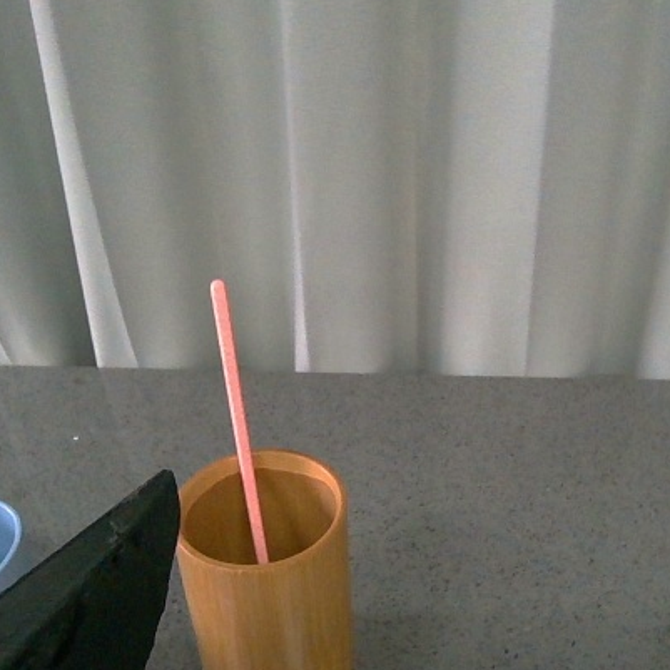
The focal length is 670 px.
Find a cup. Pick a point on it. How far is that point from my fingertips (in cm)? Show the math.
Where the fingertips would meet: pixel (437, 490), depth ≈ 10.0 cm
Cup: pixel (271, 624), depth ≈ 29.2 cm
Forward = object depth - fingertip depth = 29.2 - 10.0 = 19.2 cm
Right of the fingertips ≈ -5.8 cm
Down from the fingertips ≈ 10.2 cm
Total distance = √(forward² + right² + down²) = √(19.2² + (-5.8)² + 10.2²) = 22.5 cm
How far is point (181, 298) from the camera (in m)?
0.63
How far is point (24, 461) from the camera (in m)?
0.54
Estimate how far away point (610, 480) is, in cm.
51.3
